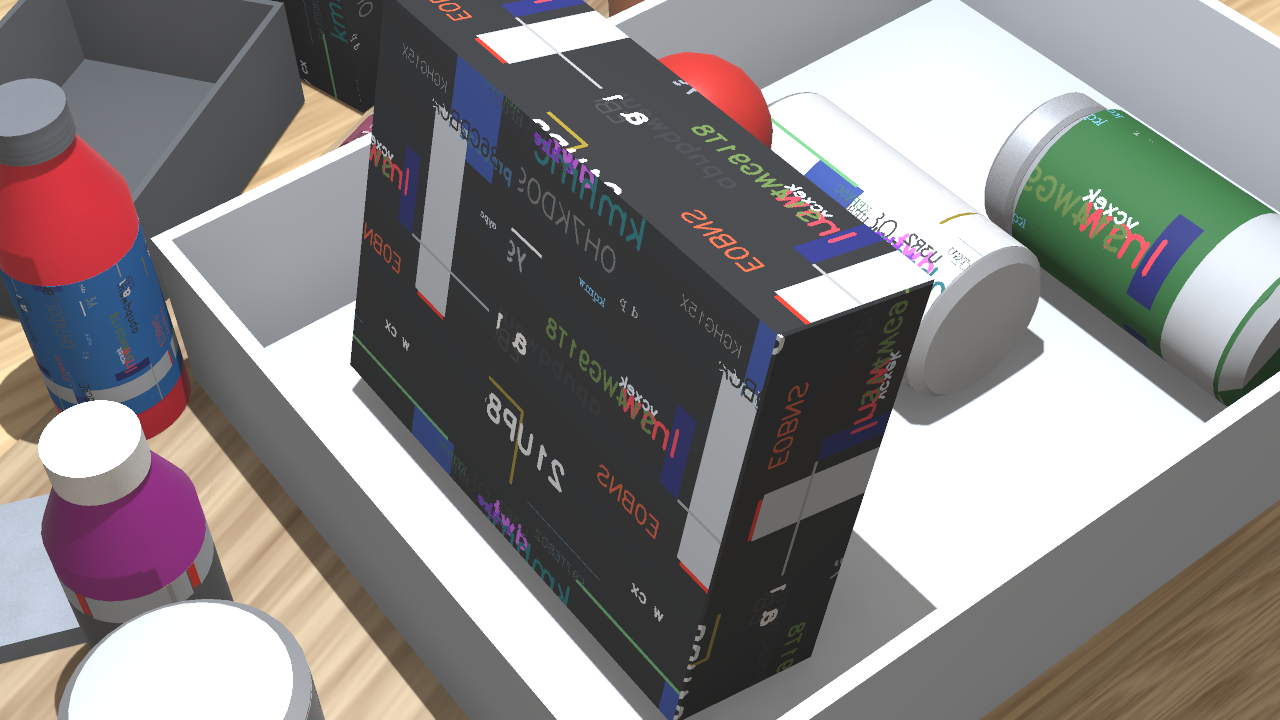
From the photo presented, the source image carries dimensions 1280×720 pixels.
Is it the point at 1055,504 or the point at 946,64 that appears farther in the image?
the point at 946,64

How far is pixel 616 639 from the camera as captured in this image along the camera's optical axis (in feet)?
1.98

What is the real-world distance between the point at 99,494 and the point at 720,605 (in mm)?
187

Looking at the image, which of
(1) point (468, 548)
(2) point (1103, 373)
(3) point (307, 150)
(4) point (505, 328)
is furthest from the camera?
(3) point (307, 150)

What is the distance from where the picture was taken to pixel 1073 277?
70.2 centimetres

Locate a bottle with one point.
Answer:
(121, 521)

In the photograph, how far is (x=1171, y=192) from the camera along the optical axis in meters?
0.68

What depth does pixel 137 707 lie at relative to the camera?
0.48 m

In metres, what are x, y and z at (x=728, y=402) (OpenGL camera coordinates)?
(0.025, -0.012, -0.519)

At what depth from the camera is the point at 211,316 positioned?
649 mm

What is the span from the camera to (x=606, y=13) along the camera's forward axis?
0.88 metres

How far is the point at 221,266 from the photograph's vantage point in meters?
0.69

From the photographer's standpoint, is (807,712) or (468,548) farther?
(468,548)

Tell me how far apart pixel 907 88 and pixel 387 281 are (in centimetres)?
28.2

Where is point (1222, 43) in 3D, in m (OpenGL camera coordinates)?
(0.233, 0.127, -0.744)

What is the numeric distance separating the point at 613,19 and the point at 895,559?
25.1 cm

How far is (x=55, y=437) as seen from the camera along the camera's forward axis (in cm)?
54.8

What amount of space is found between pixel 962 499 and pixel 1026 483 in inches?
0.97
